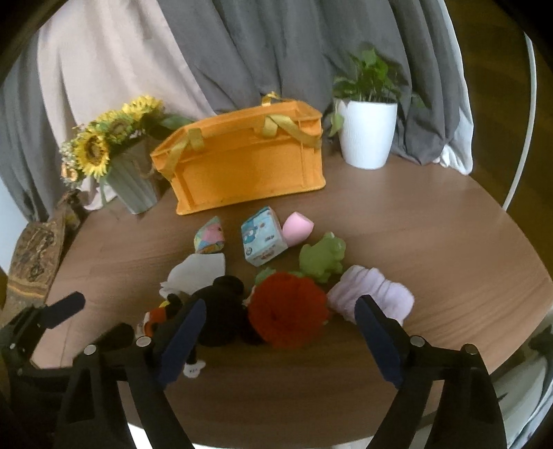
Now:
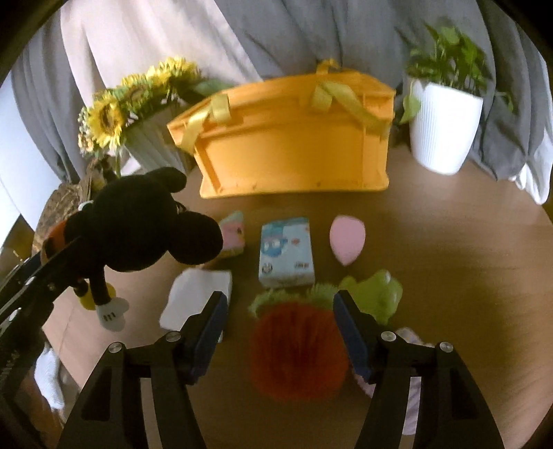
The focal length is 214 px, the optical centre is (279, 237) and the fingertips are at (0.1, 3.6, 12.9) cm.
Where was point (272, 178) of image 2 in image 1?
[236, 191]
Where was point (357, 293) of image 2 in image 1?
[312, 250]
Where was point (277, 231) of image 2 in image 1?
[250, 225]
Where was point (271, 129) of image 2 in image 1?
[234, 152]
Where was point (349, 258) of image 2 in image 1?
[304, 237]
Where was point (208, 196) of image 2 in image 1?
[184, 213]
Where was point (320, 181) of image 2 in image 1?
[273, 188]
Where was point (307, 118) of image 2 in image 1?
[260, 142]
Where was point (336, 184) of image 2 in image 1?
[285, 189]
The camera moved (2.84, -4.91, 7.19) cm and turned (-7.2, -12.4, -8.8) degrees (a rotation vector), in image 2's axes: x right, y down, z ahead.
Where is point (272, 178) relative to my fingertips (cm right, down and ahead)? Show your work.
Match in image 1: (236, 191)
Lens distortion: too large to triangulate
Estimated depth ~ 29.2 cm
Right of the camera ~ -1.0 cm
Down from the camera ~ -8.3 cm
From the fingertips = (right, down, depth) - fingertips = (-1.0, -8.3, 29.2) - (0.1, 3.6, 12.9) = (-1.1, -11.9, 16.3) cm
Would closing now pinch that exact spot? no
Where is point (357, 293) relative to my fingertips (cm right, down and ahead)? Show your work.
Match in image 1: (312, 250)
Lens distortion: small
With the camera's turn undone = (312, 250) rotated by (7.2, 12.4, 8.8) degrees = (361, 232)
Disparity in y = 232 - 293 = -61 px
Pixels from centre = 232 - 237 = -5 px
Depth = (focal length * move down - pixels from centre * move ahead) / disparity = (214 * (-4.91) - (-5) * 7.19) / (-61) = (-1050.74 - (-35.95)) / (-61) = -1014.79 / (-61) = 16.6 cm
Right of the camera ~ 6.5 cm
Down from the camera ~ 4.6 cm
From the fingertips = (right, down, depth) - fingertips = (6.5, 4.6, 16.6) - (0.1, 3.6, 12.9) = (6.4, 1.0, 3.7) cm
Would closing now pinch that exact spot? no
